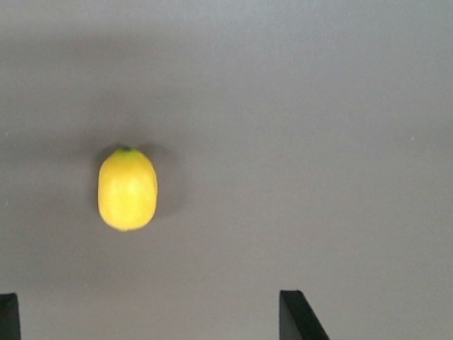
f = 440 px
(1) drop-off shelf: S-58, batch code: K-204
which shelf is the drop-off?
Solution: the drop-off shelf is S-58.
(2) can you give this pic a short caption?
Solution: yellow fruit on a plain grey surface
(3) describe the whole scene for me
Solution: a small yellow fruit that looks like a lemon sits on the left side of a plain grey surface. two dark gripper fingers poke in from the bottom edge, and the rest of the surface is pretty much empty.
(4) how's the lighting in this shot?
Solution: soft and a bit dim
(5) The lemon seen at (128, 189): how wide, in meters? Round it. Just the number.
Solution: 0.06
